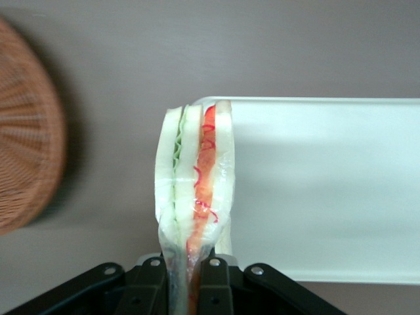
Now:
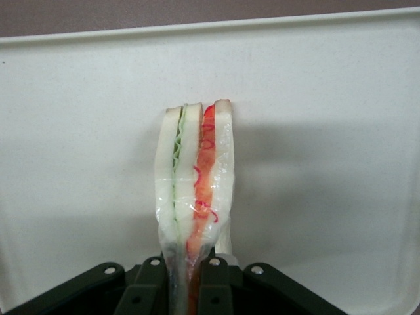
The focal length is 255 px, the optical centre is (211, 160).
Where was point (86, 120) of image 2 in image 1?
[264, 141]
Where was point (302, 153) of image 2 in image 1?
[386, 169]
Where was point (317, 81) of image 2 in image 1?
[402, 129]
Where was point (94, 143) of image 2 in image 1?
[266, 154]
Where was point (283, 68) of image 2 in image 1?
[383, 121]
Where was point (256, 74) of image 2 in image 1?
[367, 123]
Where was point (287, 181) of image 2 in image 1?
[375, 185]
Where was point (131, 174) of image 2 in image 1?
[283, 174]
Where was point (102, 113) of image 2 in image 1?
[275, 138]
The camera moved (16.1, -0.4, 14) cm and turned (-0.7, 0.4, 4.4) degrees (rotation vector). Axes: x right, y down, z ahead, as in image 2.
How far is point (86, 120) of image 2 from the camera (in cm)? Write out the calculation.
In image 1: (264, 141)
Lens distortion: small
Without the rotation = (264, 141) rotated by (0.7, -0.4, -4.4) degrees = (260, 134)
Parallax in x = 260 - 86 = 174 px
Pixels from centre = 260 - 211 = 49 px
Depth = (focal length * move right - pixels from centre * move ahead) / parallax = (255 * 16.1 - 49 * 14) / 174 = (4105.5 - 686) / 174 = 3419.5 / 174 = 19.7 cm
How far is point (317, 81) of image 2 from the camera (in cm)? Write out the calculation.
In image 1: (402, 129)
Lens distortion: small
Without the rotation = (402, 129) rotated by (0.7, -0.4, -4.4) degrees = (397, 112)
Parallax in x = 397 - 317 = 80 px
Pixels from centre = 397 - 211 = 186 px
Depth = (focal length * move right - pixels from centre * move ahead) / parallax = (255 * 16.1 - 186 * 14) / 80 = (4105.5 - 2604) / 80 = 1501.5 / 80 = 18.8 cm
